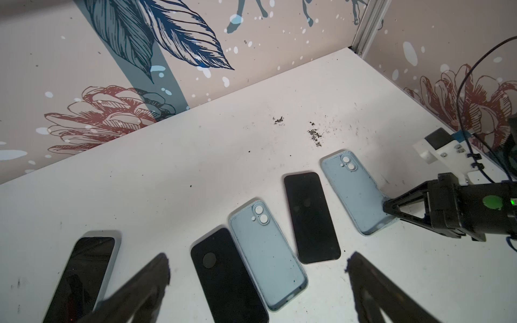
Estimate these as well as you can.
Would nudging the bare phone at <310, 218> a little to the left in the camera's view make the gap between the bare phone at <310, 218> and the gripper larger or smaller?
Smaller.
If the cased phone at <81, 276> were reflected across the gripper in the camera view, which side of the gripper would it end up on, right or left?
Right.
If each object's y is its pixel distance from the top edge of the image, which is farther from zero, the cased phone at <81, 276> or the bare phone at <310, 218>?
The cased phone.
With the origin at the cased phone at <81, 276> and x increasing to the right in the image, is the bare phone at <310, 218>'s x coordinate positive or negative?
Positive.
